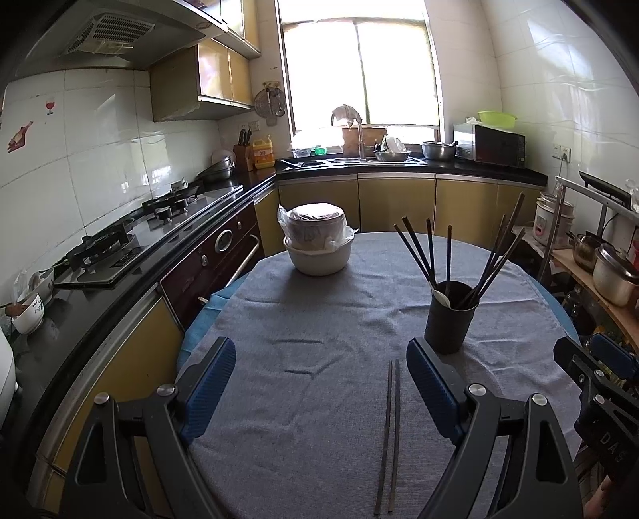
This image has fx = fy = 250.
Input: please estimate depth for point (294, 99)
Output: It's about 58.4 inches away.
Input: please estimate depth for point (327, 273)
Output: It's about 23.9 inches away.
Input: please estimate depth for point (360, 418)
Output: It's about 11.5 inches away.
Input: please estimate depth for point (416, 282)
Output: It's about 21.5 inches away.
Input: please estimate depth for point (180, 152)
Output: It's about 45.3 inches away.
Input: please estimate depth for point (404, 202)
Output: It's about 47.6 inches away.
